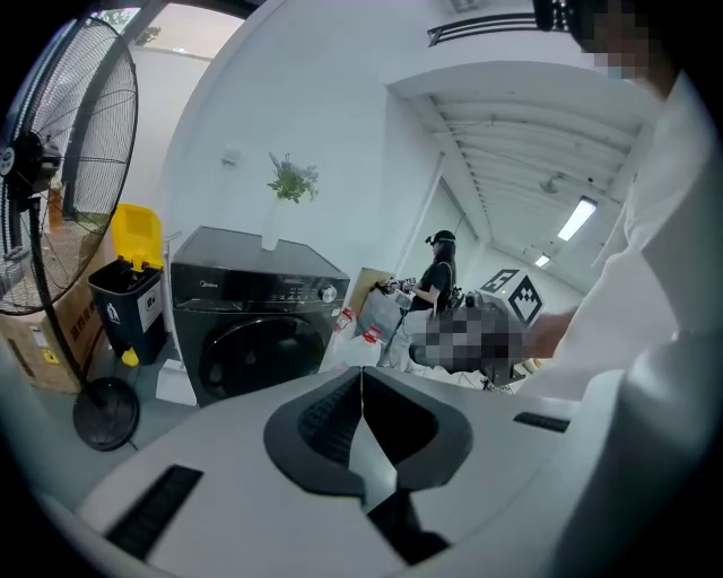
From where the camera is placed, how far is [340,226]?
1398mm

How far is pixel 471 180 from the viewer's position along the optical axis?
226.5cm

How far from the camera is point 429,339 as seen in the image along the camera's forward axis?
8.38 inches

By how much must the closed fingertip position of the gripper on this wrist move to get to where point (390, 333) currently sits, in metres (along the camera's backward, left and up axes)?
(-1.638, -0.296, -0.419)

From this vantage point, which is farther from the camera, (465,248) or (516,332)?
(465,248)

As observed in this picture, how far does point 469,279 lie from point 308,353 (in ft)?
18.608

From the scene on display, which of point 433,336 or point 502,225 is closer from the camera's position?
point 433,336

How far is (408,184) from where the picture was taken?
1.651m

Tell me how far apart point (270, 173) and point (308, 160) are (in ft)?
0.913

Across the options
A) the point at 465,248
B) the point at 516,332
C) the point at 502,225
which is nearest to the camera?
the point at 516,332

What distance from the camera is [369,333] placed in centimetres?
120.5

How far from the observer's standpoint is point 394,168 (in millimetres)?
1437

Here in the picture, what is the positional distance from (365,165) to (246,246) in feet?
3.917

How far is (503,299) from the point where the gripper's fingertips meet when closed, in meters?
0.175

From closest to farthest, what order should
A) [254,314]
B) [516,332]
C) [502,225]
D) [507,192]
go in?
[516,332], [254,314], [507,192], [502,225]

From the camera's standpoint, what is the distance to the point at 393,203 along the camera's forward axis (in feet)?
5.414

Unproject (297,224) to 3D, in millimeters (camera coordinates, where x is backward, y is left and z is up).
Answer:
(-1155, 464, 473)

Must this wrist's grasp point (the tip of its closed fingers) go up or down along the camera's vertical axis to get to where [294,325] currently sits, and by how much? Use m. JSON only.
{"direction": "down", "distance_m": 0.084}

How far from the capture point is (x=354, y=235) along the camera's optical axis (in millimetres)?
1529

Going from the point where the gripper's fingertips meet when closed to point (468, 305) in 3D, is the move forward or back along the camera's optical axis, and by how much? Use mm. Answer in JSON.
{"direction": "forward", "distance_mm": 128}

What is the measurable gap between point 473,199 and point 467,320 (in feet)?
12.232

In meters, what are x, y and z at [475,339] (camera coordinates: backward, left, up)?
(-0.186, -0.142, -0.063)

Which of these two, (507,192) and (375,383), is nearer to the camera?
(375,383)

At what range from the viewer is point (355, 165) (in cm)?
119.3

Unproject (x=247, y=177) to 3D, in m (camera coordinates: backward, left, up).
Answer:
(-0.806, 0.680, 0.669)

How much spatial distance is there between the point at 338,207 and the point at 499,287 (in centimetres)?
134.2

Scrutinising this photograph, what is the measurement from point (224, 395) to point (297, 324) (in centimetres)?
48.1
